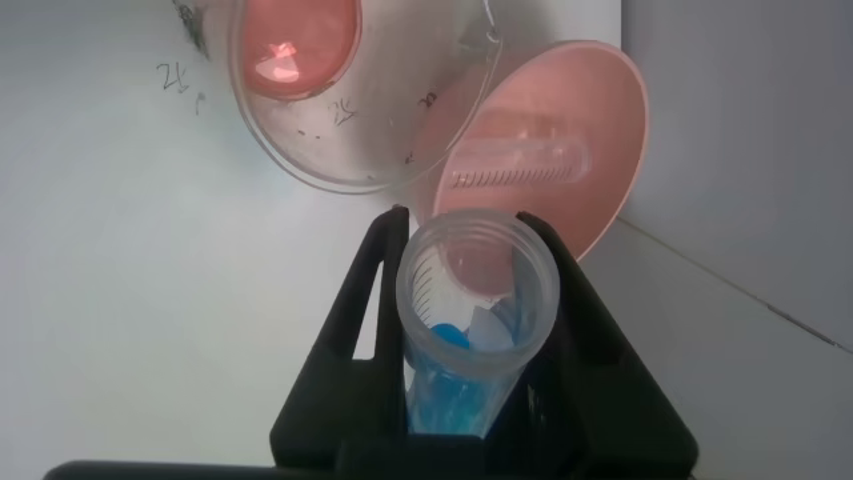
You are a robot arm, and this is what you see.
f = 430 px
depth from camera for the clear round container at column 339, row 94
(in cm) 22.4 centimeters
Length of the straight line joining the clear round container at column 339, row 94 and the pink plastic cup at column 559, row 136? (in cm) 14.6 centimeters
